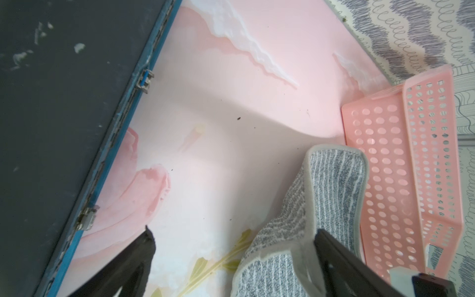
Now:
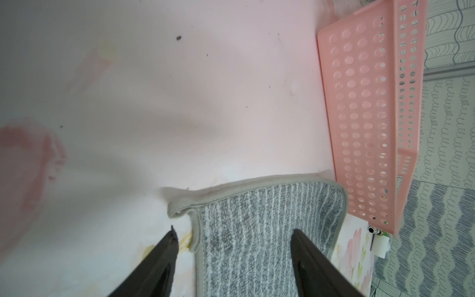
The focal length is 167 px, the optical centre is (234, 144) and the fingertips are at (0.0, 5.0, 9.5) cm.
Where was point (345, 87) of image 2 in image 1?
[367, 153]
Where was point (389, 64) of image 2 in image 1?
[404, 140]
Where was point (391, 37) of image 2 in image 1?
[403, 120]
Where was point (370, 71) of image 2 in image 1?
[389, 143]
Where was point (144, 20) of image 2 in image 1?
[221, 110]
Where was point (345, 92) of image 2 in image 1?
[367, 156]
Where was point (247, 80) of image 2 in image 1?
[282, 143]
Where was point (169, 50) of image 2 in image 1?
[233, 126]
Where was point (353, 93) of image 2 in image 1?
[374, 158]
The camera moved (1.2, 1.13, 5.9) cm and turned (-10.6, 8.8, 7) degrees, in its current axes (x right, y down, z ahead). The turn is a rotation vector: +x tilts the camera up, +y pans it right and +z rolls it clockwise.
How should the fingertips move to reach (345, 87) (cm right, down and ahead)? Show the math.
In image 1: (367, 153)
Lens distortion: small, but non-square pixels can throw off triangulation
Depth by eye ≈ 22.9 cm
Right of the camera ≈ 15.2 cm
Down from the camera ≈ -7.3 cm
From the fingertips = (right, down, depth) − fingertips = (15.2, -7.3, 22.9) − (0.0, 5.0, 9.5) = (15.2, -12.3, 13.4) cm
Between the fingers? no
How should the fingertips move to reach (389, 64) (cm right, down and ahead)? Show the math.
In image 1: (404, 140)
Lens distortion: small, but non-square pixels can throw off triangulation
Depth by eye ≈ 18.7 cm
Right of the camera ≈ 17.3 cm
Down from the camera ≈ -8.4 cm
From the fingertips = (right, down, depth) − fingertips = (17.3, -8.4, 18.7) − (0.0, 5.0, 9.5) = (17.3, -13.4, 9.2) cm
Between the fingers? no
